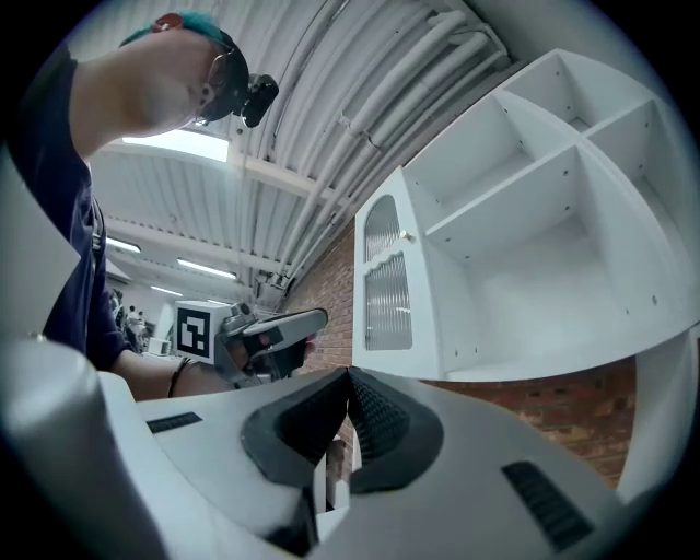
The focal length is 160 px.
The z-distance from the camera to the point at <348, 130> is 33 inches.
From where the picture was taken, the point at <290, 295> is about 129 inches away.
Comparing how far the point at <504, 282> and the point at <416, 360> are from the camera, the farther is the point at <504, 282>.
